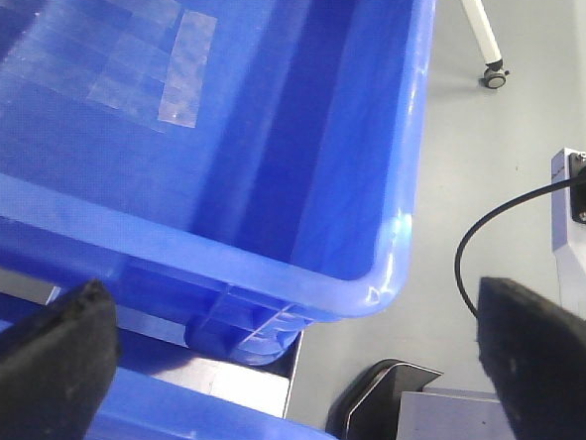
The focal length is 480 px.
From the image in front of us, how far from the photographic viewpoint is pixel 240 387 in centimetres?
30.8

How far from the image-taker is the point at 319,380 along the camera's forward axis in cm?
112.0

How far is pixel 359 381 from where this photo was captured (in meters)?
1.140

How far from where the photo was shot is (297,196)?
1.293 feet

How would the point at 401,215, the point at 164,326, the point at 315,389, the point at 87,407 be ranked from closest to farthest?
the point at 87,407 < the point at 401,215 < the point at 164,326 < the point at 315,389

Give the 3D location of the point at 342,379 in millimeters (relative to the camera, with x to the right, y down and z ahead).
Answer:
(113, 363, 1130)

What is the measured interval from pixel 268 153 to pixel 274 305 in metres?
0.215

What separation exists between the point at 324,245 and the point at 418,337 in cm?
99.9

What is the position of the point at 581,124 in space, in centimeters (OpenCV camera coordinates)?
(96.6, -32.1, 162.7)

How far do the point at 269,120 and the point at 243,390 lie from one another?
22.3 centimetres

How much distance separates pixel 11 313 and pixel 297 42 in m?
0.335

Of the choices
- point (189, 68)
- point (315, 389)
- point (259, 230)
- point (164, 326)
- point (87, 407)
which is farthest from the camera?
point (315, 389)

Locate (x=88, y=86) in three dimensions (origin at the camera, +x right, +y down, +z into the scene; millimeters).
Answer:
(-160, -105, 380)

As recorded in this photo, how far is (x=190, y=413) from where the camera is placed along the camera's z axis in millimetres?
163

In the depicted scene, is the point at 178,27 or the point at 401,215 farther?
the point at 178,27

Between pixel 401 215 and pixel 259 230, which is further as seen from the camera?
pixel 259 230

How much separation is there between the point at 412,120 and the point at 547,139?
5.074 feet

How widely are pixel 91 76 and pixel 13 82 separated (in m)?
0.055

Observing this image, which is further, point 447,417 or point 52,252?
point 447,417

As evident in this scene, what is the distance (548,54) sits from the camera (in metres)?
1.756

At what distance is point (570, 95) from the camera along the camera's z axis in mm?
1678

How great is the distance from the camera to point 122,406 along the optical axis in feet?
0.519

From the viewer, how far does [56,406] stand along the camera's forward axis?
0.248ft
